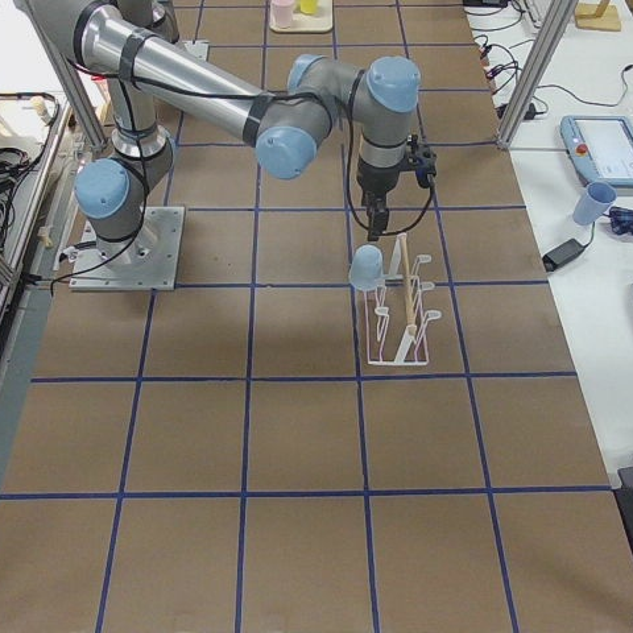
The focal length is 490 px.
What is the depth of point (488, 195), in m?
1.32
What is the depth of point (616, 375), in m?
1.15
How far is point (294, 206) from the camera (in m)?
1.31
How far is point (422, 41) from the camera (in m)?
1.68
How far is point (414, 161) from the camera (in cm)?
82.7
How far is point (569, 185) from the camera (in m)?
1.44
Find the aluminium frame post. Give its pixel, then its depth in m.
(554, 29), 1.101 m
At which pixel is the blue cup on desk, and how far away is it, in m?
(596, 197), 1.310 m
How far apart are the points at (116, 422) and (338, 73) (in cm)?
79.2
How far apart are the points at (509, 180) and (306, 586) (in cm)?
113.7
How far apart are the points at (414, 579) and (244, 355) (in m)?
0.55
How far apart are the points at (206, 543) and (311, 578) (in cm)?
20.3
